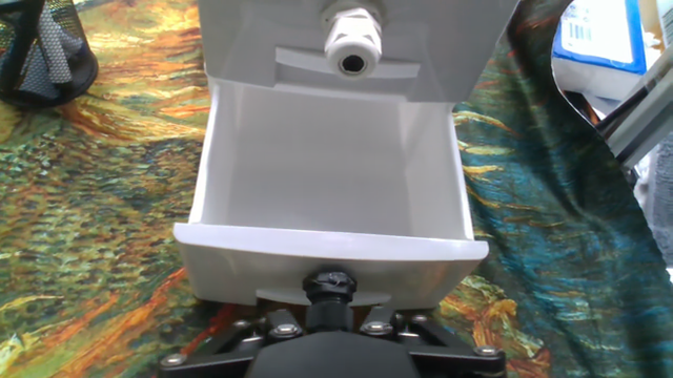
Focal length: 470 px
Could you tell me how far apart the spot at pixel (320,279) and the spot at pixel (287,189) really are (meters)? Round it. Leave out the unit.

0.15

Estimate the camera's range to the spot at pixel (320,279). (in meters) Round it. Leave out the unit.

0.22

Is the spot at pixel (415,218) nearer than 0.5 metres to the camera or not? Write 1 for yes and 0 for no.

1

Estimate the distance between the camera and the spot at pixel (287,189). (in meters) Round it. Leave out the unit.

0.36

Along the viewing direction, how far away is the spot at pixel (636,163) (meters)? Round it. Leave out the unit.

0.38

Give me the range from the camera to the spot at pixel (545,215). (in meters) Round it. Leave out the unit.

0.39

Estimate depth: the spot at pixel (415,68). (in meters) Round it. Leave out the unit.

0.27

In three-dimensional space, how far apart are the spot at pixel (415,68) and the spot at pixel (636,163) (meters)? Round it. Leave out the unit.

0.22

